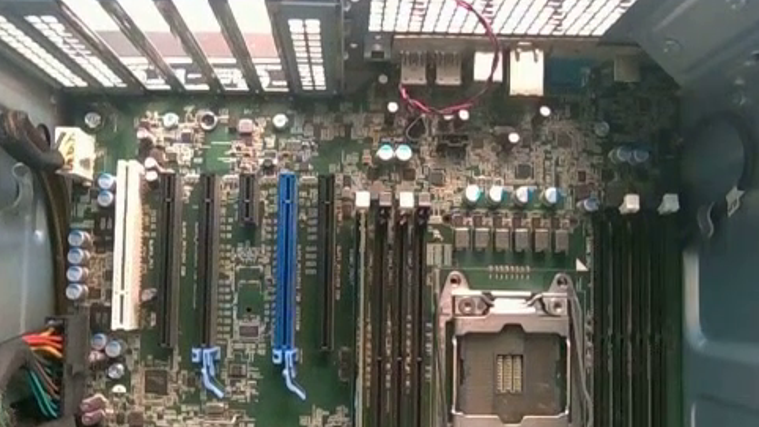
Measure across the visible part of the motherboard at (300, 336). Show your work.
Actual size ≈ 30.5 cm
Edge pixels: (92, 339), (678, 331)
Size in pixels = √((678 − 92)² + (339 − 331)²) = 586 px
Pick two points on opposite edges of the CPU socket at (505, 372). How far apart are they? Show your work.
Actual size ≈ 7.5 cm
Edge pixels: (436, 372), (580, 372)
Size in pixels = 580 − 436 = 144 px
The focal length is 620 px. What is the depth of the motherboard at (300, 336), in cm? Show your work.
Depth = focal length × actual size / size in pixels = 620 × 30.5 / 586 = 32.3 cm
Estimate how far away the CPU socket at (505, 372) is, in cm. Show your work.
Depth = focal length × actual size / size in pixels = 620 × 7.5 / 144 = 32.3 cm
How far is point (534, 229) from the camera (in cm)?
32.7
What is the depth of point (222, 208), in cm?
32.9
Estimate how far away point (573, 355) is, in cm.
32.3
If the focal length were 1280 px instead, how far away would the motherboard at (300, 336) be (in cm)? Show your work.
Depth = focal length × actual size / size in pixels = 1280 × 30.5 / 586 = 66.6 cm
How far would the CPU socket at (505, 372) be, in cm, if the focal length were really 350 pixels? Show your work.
Depth = focal length × actual size / size in pixels = 350 × 7.5 / 144 = 18.2 cm
